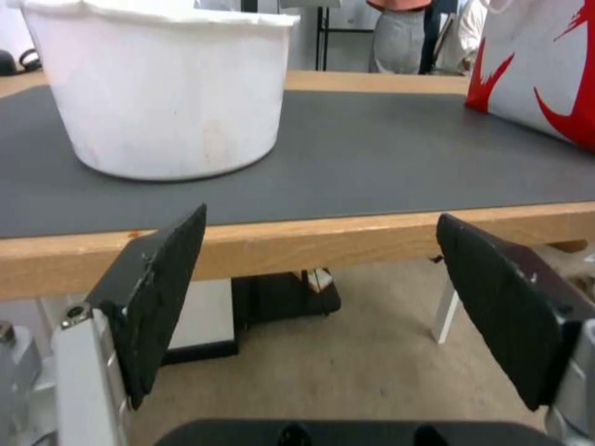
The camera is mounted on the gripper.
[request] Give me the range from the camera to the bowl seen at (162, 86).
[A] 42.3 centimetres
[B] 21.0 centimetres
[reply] [B]
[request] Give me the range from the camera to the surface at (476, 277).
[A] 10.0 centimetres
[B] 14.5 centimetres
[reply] [A]
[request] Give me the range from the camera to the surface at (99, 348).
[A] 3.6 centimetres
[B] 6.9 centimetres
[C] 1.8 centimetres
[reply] [B]
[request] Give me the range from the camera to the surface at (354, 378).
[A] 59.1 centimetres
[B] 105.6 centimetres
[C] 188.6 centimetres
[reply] [B]
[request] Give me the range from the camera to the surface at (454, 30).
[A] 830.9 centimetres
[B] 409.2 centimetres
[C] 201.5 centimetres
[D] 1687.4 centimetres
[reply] [C]
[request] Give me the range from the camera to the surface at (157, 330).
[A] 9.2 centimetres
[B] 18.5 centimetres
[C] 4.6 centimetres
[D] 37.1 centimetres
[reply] [A]
